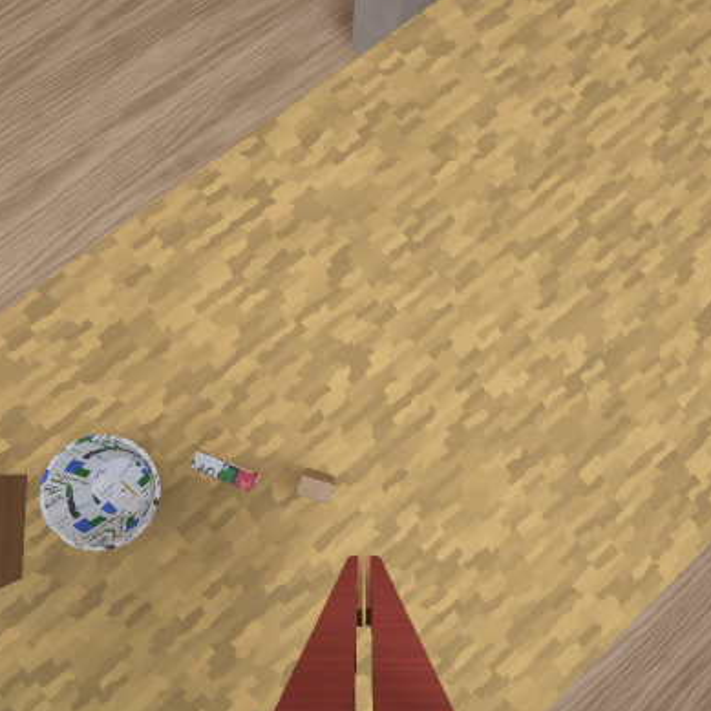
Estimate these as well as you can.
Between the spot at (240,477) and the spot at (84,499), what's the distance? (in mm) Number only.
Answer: 139
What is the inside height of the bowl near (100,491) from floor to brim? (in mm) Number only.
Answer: 39
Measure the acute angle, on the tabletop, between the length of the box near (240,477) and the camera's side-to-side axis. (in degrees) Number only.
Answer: 23
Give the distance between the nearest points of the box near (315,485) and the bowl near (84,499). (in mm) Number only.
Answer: 116
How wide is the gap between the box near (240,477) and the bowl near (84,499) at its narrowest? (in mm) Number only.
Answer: 28
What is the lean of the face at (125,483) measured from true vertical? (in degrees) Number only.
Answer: 90
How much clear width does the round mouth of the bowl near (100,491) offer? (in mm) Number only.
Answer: 89
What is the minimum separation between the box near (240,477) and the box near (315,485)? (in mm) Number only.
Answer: 40
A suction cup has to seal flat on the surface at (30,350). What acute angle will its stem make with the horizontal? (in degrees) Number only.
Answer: 90
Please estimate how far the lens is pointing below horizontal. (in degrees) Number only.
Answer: 80
